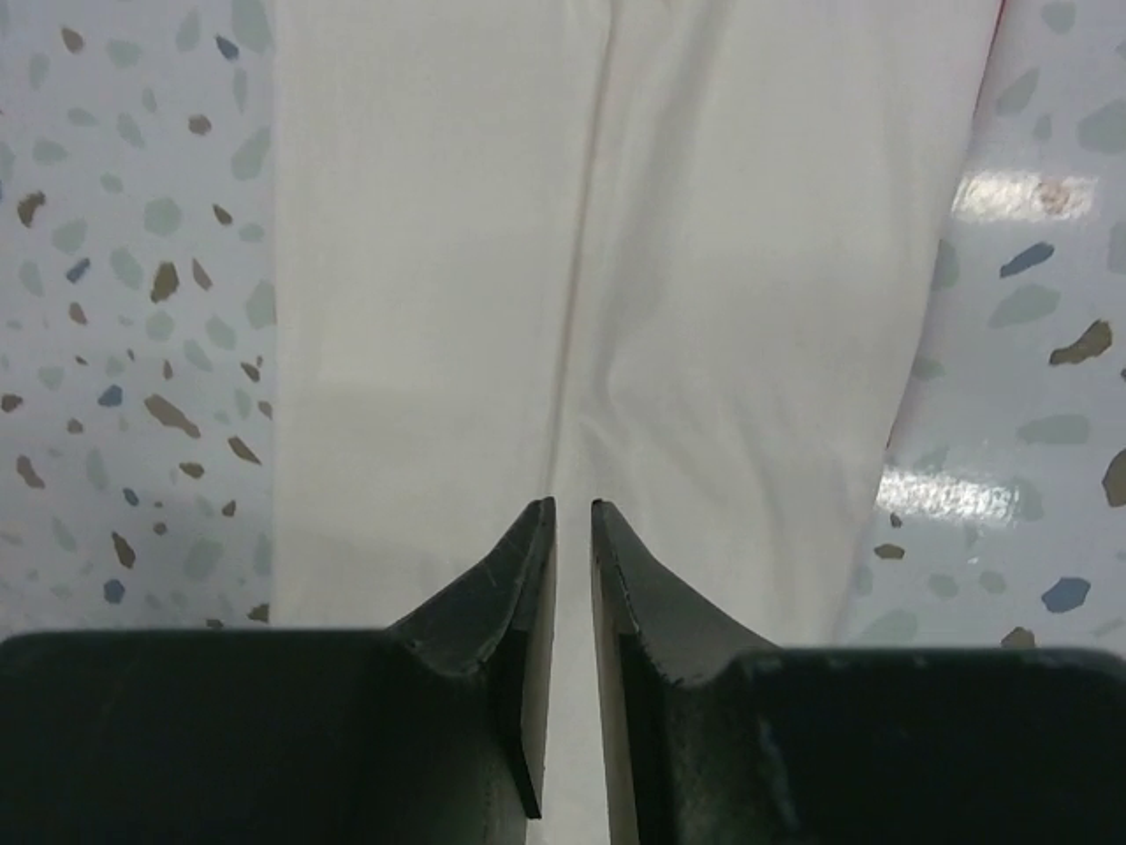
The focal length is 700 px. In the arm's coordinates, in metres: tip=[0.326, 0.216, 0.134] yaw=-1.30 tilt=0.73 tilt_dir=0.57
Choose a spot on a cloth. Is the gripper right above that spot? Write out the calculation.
Cloth: pixel (607, 247)
Spot straight below the gripper: (653, 426)
Offset right in the image ≈ -0.017 m
Offset up in the image ≈ 0.065 m
Image right, in the arm's axes = (cos(yaw), sin(yaw)) = (cos(-1.30), sin(-1.30)) = (0.267, -0.964)
Image up, in the arm's axes = (-sin(yaw), cos(yaw)) = (0.964, 0.267)
Move = offset right × image right + offset up × image up = -0.017 × (0.267, -0.964) + 0.065 × (0.964, 0.267) = (0.058, 0.034) m
New position = tip + move = (0.326, 0.216) + (0.058, 0.034) = (0.384, 0.250) m
Length of the move = √(0.058² + 0.034²) = 0.067 m
Lined up (within 0.02 m)? 0.067 ≥ 0.02, so no
